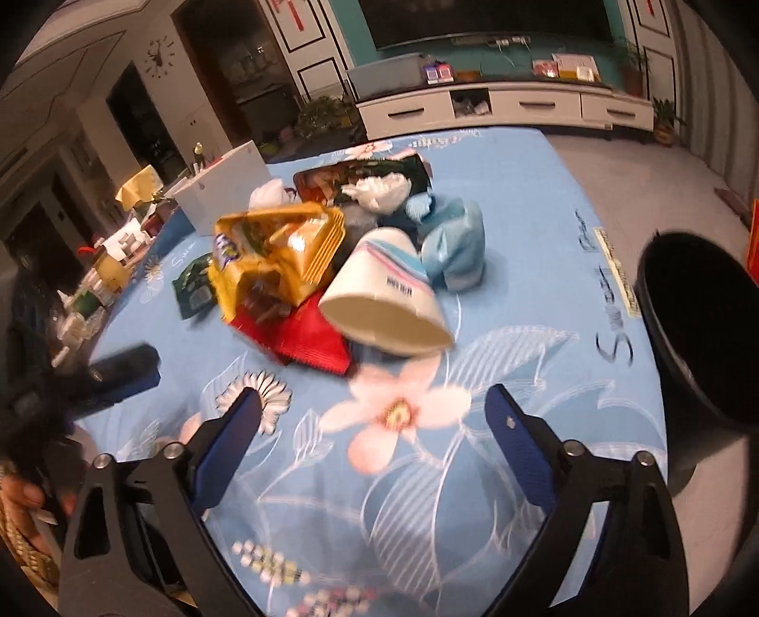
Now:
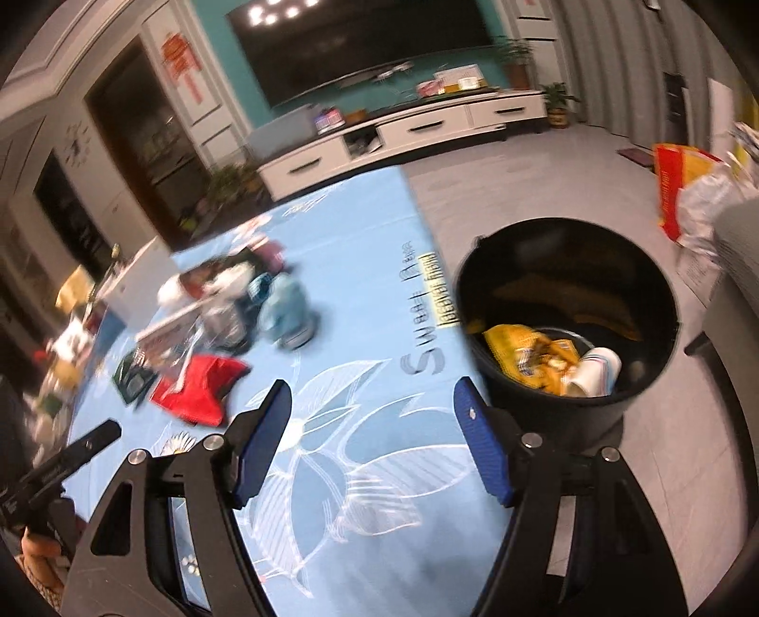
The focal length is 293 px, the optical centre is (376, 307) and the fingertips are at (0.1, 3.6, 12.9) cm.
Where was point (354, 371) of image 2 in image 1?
[542, 338]
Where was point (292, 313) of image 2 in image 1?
[473, 248]
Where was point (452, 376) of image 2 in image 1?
[643, 371]
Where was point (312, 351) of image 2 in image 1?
[480, 301]
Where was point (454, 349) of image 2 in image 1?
[642, 342]
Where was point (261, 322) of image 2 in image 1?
[428, 249]
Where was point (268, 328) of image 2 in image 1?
[440, 258]
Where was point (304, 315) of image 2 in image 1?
[480, 255]
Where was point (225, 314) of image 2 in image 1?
[362, 229]
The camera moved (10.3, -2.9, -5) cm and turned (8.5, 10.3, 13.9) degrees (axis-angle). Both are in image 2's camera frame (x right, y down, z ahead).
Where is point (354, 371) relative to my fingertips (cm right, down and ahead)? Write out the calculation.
Match in image 1: (542, 338)
Lens distortion: too large to triangulate
Estimated depth: about 24.1 cm
Right of the camera = (x - centre x) * depth / focal length = (354 - 376) * 24.1 / 293 = -1.8 cm
Down from the camera = (y - centre y) * depth / focal length = (371 - 307) * 24.1 / 293 = 5.3 cm
From the fingertips = (right, down, depth) - fingertips = (-1.8, 5.3, 24.1) - (0.1, 3.6, 12.9) = (-1.9, 1.7, 11.2) cm
Between the fingers? no
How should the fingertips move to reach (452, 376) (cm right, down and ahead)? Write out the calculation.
Match in image 1: (643, 371)
Lens distortion: too large to triangulate
Estimated depth: about 20.5 cm
Right of the camera: about 5.6 cm
Down from the camera: about 5.0 cm
From the fingertips = (right, down, depth) - fingertips = (5.6, 5.0, 20.5) - (0.1, 3.6, 12.9) = (5.5, 1.4, 7.6) cm
Between the fingers? no
